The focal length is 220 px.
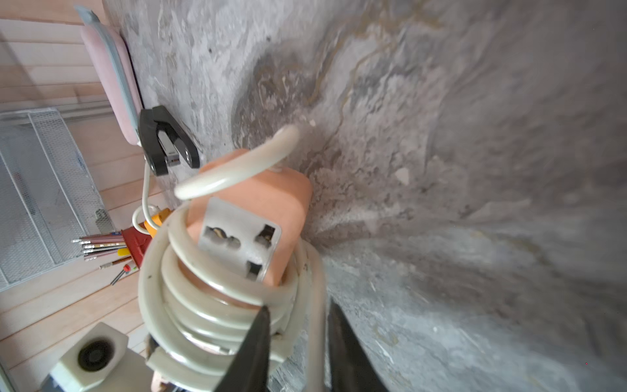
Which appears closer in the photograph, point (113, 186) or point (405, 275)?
point (405, 275)

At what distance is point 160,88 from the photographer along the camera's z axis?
10.73 inches

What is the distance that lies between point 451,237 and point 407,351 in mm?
70

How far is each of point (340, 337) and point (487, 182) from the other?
0.063 meters

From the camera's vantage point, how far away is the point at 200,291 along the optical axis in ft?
0.296

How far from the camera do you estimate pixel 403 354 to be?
0.113 m

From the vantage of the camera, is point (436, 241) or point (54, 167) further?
point (54, 167)

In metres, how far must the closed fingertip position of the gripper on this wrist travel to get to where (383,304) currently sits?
0.045

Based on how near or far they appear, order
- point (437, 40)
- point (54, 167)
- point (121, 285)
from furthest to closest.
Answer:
1. point (121, 285)
2. point (54, 167)
3. point (437, 40)

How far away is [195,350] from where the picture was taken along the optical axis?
9.1 cm

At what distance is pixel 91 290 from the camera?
0.589 metres

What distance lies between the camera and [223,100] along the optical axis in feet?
0.535

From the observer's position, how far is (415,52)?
64 millimetres

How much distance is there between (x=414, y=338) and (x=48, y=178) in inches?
31.70

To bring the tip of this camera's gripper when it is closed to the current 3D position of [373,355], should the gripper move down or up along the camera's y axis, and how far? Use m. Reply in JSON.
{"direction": "down", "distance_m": 0.042}

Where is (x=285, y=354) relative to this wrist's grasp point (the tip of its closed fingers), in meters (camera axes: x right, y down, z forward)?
(-0.008, 0.019, 0.005)

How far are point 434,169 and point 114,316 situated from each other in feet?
2.770

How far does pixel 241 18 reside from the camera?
116 millimetres

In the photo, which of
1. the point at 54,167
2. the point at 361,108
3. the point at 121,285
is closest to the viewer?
the point at 361,108

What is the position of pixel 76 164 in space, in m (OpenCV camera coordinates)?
(-0.557, -0.067, 0.543)

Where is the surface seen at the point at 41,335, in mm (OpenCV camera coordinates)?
(-631, 324, 530)

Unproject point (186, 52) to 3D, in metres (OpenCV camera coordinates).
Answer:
(-0.094, -0.109, 0.180)

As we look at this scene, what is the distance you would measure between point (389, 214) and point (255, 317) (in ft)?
0.221

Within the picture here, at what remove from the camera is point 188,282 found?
9.1cm

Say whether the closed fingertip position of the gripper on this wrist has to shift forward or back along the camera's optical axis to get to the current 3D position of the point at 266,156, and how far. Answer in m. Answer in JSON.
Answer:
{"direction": "back", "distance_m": 0.017}

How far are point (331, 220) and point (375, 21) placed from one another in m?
0.081

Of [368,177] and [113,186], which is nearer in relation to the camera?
[368,177]
